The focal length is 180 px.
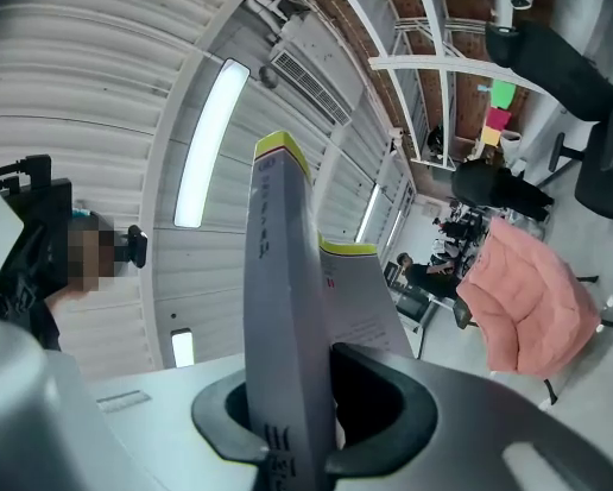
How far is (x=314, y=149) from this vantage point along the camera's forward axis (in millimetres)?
2308

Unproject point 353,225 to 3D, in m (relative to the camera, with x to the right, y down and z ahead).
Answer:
(1.065, -0.468, 4.011)

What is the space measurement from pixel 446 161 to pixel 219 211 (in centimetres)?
303.8

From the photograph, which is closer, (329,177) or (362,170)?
(329,177)

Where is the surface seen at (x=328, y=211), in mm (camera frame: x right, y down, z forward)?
(380, -604, 3106)

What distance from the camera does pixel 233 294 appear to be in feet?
7.399

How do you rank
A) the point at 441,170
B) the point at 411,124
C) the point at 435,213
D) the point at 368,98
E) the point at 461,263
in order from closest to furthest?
1. the point at 411,124
2. the point at 368,98
3. the point at 441,170
4. the point at 461,263
5. the point at 435,213

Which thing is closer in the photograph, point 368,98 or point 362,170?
point 368,98

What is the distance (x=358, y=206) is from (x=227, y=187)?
2877 millimetres

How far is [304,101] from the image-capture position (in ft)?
6.154

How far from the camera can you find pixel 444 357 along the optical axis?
3.580 m

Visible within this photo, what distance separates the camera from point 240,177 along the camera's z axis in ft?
5.728

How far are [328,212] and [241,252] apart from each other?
1671 mm

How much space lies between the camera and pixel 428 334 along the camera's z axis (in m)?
4.348

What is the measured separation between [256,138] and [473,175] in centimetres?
234.3

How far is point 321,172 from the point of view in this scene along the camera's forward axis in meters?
2.473

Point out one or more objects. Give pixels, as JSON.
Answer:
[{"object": "book", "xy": [280, 253]}]

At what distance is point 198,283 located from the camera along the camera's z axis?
1820mm
